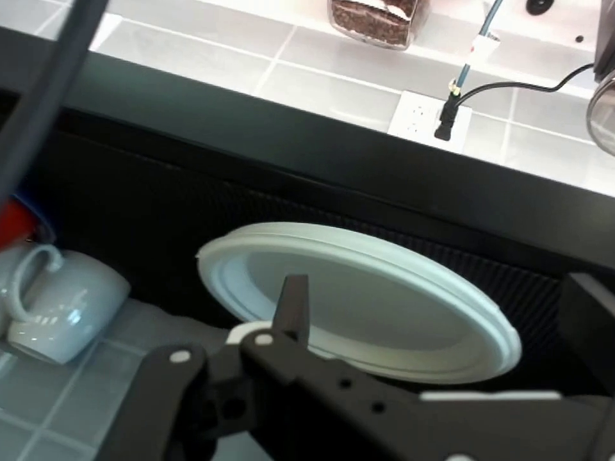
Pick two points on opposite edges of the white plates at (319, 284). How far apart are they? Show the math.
Physical span: about 20.6 cm
Edges: (207, 243), (519, 359)
Span in the image = sqrt((519 - 207)^2 + (359 - 243)^2) = 333 px
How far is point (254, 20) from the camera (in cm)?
85.2
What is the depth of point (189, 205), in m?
0.318
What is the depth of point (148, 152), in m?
0.284
